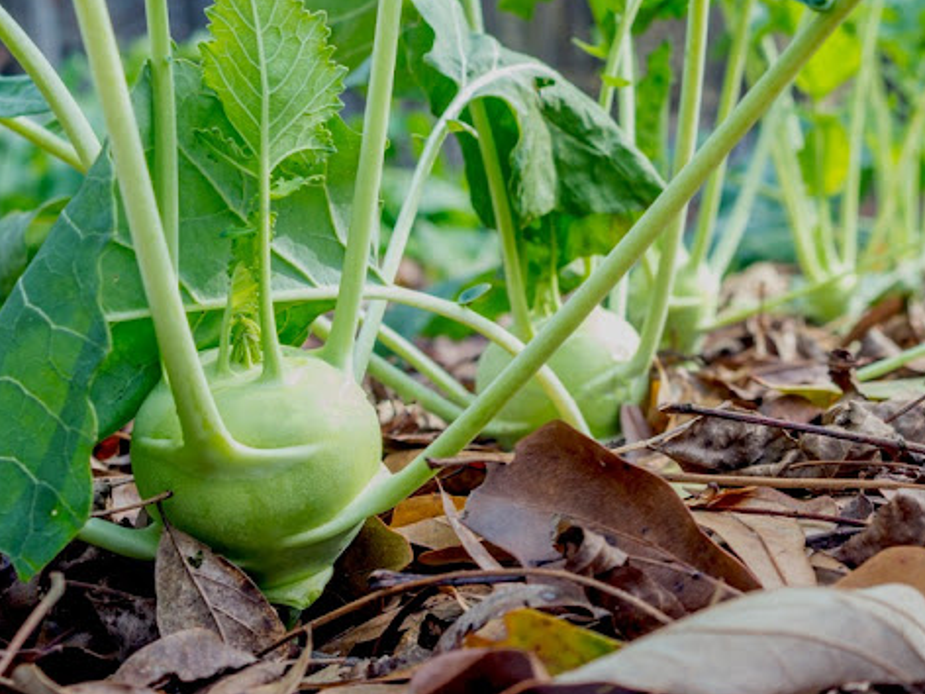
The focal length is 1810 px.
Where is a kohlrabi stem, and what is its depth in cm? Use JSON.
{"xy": [414, 200], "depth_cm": 66.6}
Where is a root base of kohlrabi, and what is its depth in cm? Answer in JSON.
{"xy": [269, 481], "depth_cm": 55.8}
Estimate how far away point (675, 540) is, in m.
0.558
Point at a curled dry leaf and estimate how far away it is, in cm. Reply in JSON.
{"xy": [782, 645], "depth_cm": 47.3}
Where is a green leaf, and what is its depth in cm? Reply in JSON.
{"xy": [530, 122], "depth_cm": 67.7}
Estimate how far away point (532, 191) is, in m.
0.683
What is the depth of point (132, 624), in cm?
57.6
